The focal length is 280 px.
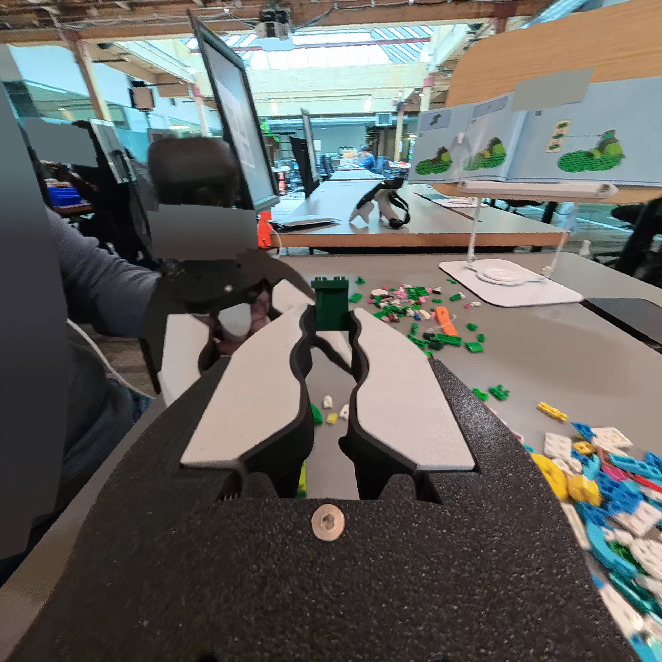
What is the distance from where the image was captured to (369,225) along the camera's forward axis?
2.607 ft

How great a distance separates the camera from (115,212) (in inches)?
81.66

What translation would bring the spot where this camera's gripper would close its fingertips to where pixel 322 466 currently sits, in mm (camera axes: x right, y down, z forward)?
(-7, 119, 80)

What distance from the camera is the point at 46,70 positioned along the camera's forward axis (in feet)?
16.357

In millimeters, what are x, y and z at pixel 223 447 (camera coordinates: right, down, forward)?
(-25, 27, 65)

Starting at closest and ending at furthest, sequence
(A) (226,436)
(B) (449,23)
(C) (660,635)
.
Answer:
(A) (226,436), (C) (660,635), (B) (449,23)

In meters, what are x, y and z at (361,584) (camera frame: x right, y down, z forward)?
(0.005, 0.039, 0.042)

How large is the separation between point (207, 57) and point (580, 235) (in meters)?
4.523

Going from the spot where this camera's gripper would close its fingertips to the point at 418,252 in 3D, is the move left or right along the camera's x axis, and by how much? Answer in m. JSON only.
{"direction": "right", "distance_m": 0.229}

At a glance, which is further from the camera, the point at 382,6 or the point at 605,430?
the point at 382,6

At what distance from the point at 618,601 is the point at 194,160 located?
0.323 metres

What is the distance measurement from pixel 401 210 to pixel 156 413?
92.9 centimetres

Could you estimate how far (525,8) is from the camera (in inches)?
169.61

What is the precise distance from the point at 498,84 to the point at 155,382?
0.831 meters

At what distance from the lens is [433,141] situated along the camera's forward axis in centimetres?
52.7

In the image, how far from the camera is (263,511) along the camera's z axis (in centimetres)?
5.1

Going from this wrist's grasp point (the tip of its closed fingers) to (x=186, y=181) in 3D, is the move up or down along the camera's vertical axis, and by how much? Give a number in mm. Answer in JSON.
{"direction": "up", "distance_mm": 67}

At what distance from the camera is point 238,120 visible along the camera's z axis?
584 mm

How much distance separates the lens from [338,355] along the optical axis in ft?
0.682

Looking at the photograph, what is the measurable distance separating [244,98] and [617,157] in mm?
706

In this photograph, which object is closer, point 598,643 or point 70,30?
point 598,643

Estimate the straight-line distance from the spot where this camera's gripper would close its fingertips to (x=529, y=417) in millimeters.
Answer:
238

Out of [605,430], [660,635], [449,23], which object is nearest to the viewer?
[660,635]

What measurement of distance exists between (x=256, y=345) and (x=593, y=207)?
556.4cm

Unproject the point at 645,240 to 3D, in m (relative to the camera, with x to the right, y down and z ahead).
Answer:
(1.806, -0.522, 1.596)

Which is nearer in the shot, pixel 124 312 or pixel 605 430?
pixel 605 430

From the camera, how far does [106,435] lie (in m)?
0.332
